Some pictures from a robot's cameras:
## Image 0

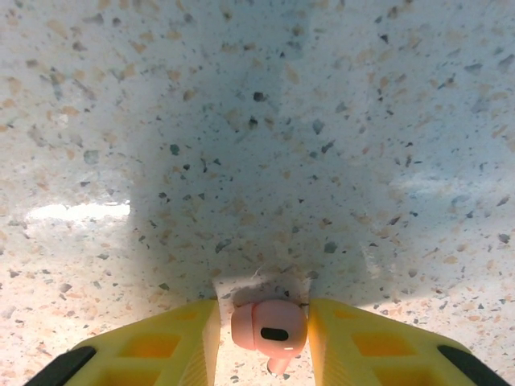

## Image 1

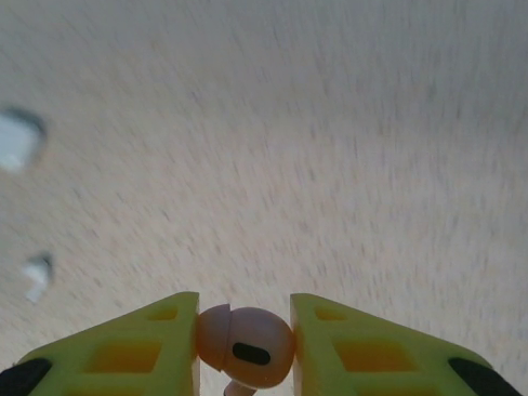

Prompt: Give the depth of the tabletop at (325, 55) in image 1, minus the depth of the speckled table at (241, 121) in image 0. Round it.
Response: 26 cm

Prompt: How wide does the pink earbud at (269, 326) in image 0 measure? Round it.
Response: 2 cm

